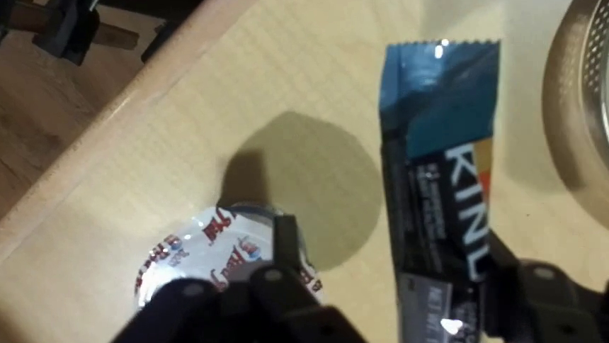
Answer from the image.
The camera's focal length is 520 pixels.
The camera's distance to the surface at x=572, y=8 comes out to 29.8 cm.
In the depth comparison of the surface at x=566, y=229 and the surface at x=45, y=142, the closer one is the surface at x=566, y=229.
In the comparison between the surface at x=76, y=37 and the surface at x=394, y=22, the closer to the camera is the surface at x=394, y=22.
The surface at x=389, y=259 sits 33.3 cm from the camera.
